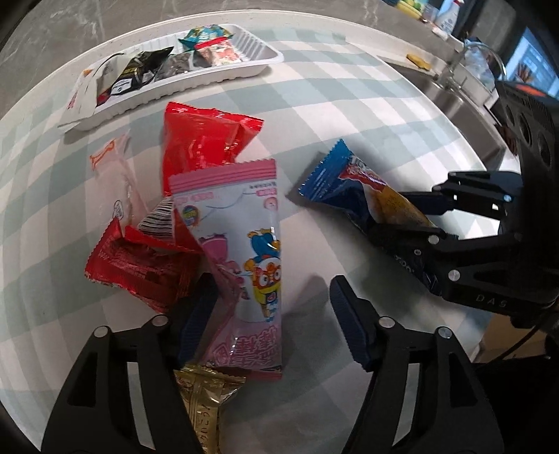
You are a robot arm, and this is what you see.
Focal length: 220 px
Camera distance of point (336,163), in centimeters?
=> 14.1 centimeters
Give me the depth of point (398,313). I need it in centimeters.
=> 12.8 centimeters
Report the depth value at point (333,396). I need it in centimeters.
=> 10.1 centimeters
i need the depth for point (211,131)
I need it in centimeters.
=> 11.9 centimeters
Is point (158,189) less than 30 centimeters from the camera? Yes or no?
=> yes
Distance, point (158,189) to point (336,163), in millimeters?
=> 129 millimeters
